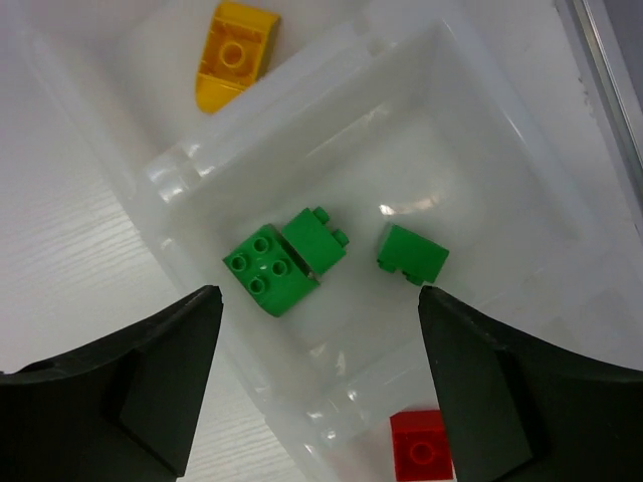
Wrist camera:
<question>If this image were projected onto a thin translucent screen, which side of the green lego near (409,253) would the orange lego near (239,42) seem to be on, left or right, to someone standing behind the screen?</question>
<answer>right</answer>
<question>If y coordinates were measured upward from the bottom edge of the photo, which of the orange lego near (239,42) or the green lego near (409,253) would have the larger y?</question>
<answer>the orange lego</answer>
